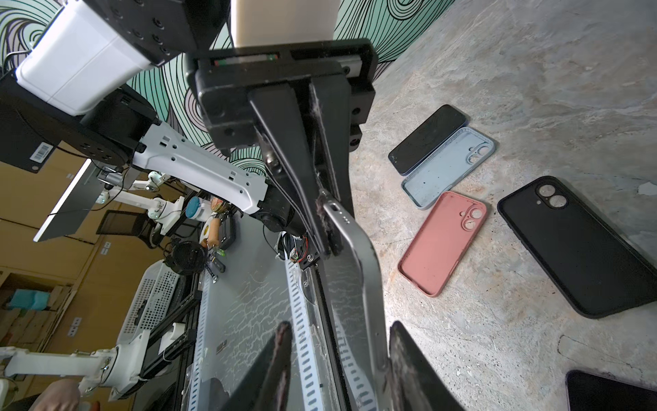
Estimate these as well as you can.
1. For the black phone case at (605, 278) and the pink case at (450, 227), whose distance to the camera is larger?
The pink case is the farther one.
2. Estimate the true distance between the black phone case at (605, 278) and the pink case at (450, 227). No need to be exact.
16 centimeters or so.
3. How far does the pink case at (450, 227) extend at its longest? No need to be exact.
15 centimeters.
